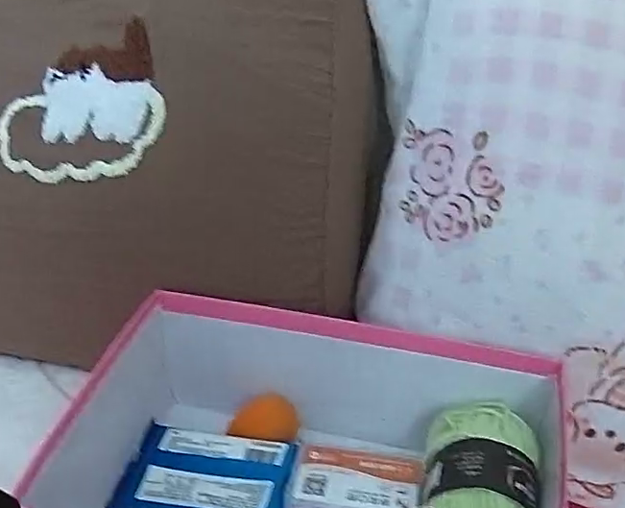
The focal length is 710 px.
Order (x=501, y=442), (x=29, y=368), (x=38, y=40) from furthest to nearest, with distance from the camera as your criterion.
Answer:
(x=29, y=368) > (x=38, y=40) > (x=501, y=442)

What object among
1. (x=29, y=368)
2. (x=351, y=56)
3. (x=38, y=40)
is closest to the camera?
(x=351, y=56)

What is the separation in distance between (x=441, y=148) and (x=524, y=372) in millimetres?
152

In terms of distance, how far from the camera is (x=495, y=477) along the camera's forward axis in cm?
39.9

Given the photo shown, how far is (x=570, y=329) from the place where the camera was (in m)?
0.435

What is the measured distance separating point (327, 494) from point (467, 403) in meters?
0.114

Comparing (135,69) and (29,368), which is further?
(29,368)

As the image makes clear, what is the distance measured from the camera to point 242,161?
1.542 feet

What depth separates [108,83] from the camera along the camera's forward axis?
48.4cm

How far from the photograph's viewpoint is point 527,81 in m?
0.401

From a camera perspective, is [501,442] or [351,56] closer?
[501,442]

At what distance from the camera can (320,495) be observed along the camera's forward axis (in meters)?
0.434

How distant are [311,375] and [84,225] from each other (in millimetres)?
197

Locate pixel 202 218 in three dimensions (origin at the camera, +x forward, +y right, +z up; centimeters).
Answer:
(48.2, -7.4, 2.5)

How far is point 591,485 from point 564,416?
0.104 m

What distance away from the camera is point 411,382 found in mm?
477

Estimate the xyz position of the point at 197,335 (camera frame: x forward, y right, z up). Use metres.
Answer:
(0.505, -0.082, -0.058)

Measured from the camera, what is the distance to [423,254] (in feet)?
1.532

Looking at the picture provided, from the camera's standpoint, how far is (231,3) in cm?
45.9

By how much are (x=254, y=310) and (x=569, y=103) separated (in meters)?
0.245

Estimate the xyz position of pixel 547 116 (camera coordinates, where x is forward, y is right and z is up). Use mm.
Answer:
(402, 139, 83)

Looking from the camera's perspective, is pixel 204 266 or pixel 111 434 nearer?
pixel 111 434

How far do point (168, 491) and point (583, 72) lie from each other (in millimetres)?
372
